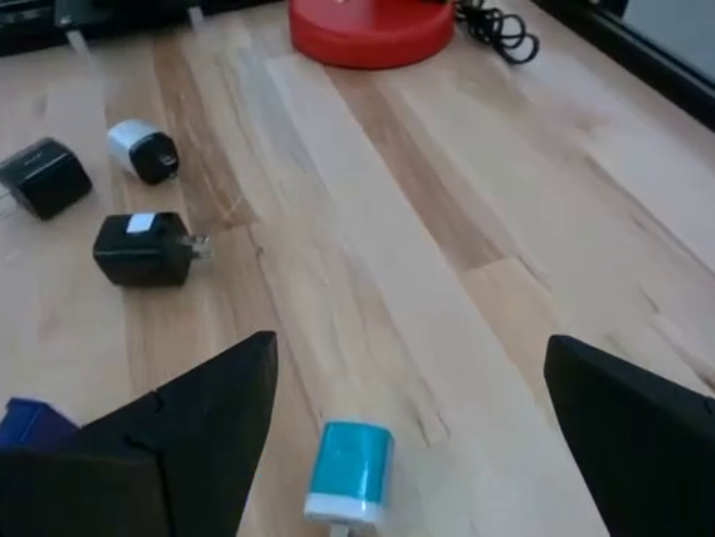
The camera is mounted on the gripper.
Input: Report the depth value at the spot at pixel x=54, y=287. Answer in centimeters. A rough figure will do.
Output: 27 cm or so.
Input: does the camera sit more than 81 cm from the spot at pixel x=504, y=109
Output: No.
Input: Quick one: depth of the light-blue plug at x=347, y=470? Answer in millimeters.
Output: It's roughly 178 mm from the lens.
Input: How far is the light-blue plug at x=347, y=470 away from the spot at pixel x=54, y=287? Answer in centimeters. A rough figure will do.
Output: roughly 20 cm
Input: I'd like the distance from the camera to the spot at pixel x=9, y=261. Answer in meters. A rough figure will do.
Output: 0.29 m from the camera.
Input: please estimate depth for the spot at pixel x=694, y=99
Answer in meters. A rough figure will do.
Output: It's 0.34 m away.
